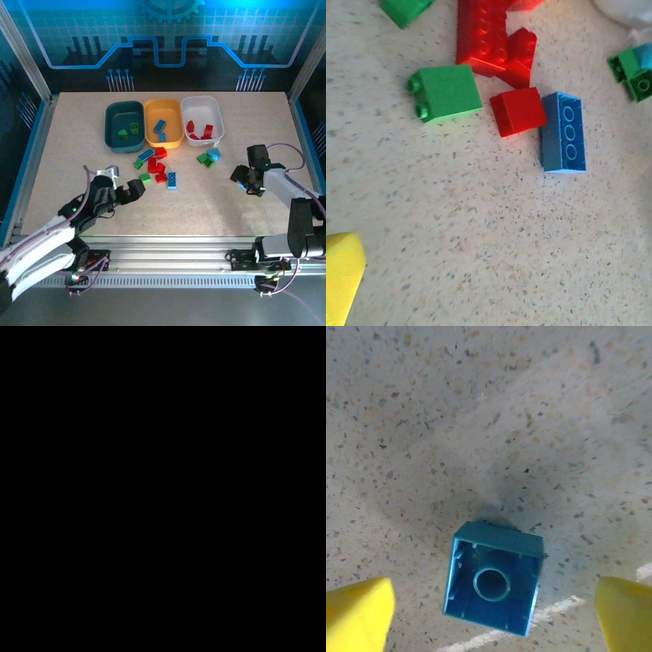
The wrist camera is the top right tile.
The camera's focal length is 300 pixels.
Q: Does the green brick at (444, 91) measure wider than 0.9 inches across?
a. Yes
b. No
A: a.
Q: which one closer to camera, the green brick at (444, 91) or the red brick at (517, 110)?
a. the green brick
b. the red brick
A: a.
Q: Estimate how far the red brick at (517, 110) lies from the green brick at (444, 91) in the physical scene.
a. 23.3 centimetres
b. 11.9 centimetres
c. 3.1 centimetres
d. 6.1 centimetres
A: d.
